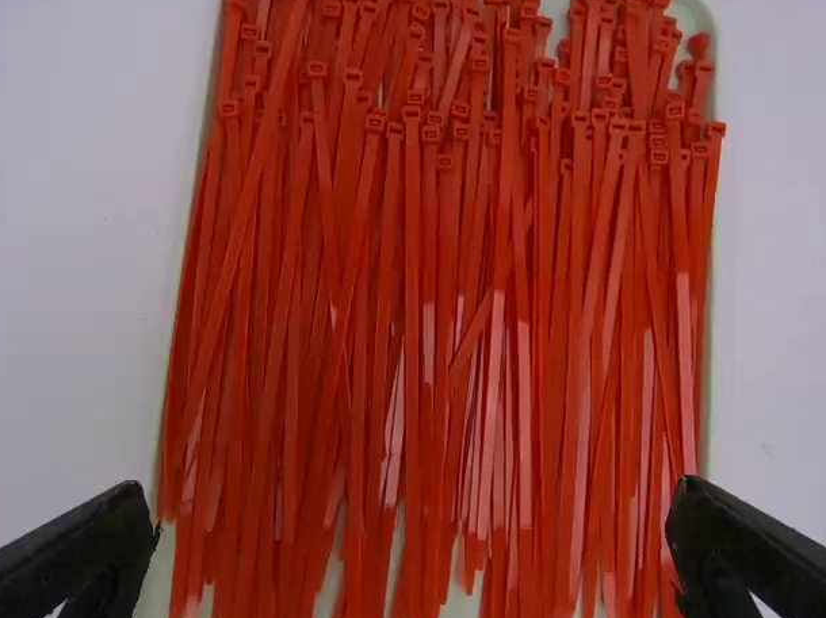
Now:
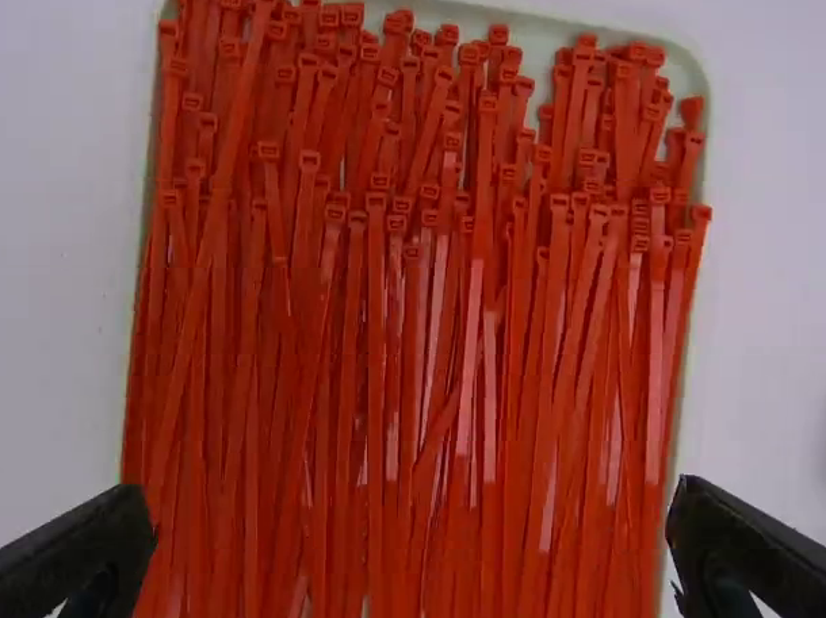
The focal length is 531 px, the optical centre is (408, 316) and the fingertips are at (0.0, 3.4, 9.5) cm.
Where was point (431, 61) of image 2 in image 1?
[459, 2]
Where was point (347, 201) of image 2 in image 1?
[385, 114]
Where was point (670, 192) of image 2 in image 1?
[685, 109]
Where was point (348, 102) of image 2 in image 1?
[386, 35]
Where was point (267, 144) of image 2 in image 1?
[315, 62]
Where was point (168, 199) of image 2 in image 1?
[227, 108]
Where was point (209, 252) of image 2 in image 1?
[259, 161]
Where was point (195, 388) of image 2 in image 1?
[242, 292]
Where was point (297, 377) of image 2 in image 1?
[337, 280]
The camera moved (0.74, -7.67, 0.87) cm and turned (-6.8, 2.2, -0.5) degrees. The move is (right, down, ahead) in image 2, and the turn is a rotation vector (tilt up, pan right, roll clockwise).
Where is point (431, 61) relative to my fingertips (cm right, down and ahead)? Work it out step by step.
In image 1: (459, 2)
Lens distortion: small
Without the rotation = (459, 2) rotated by (6.8, -2.2, 0.5) degrees = (445, -88)
Disparity in y = -88 − 61 = -149 px
Pixels from centre = -88 − 316 = -404 px
Depth = (focal length × move down − pixels from centre × move ahead) / disparity = (531 × (-7.67) − (-404) × 0.87) / (-149) = (-4072.77 − (-351.48)) / (-149) = -3721.29 / (-149) = 25.0 cm
Right of the camera = (x − centre x) × depth / focal length = (431 − 408) × 25.0 / 531 = 1.1 cm
Down from the camera = (y − centre y) × depth / focal length = (61 − 316) × 25.0 / 531 = -12.0 cm
From the fingertips = (right, down, depth) − fingertips = (1.1, -12.0, 25.0) − (0.0, 3.4, 9.5) = (1.1, -15.4, 15.5) cm
If I closed now, would that point be between the fingertips? no
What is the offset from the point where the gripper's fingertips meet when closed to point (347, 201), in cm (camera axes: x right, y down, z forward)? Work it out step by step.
In image 1: (385, 114)
Lens distortion: small
Without the rotation = (385, 114) rotated by (6.8, -2.2, 0.5) degrees = (365, 37)
Disparity in y = 37 − 201 = -164 px
Pixels from centre = 37 − 316 = -279 px
Depth = (focal length × move down − pixels from centre × move ahead) / disparity = (531 × (-7.67) − (-279) × 0.87) / (-164) = (-4072.77 − (-242.73)) / (-164) = -3830.04 / (-164) = 23.4 cm
Right of the camera = (x − centre x) × depth / focal length = (347 − 408) × 23.4 / 531 = -2.7 cm
Down from the camera = (y − centre y) × depth / focal length = (201 − 316) × 23.4 / 531 = -5.1 cm
From the fingertips = (right, down, depth) − fingertips = (-2.7, -5.1, 23.4) − (0.0, 3.4, 9.5) = (-2.7, -8.5, 13.9) cm
If I closed now, would that point be between the fingertips? no
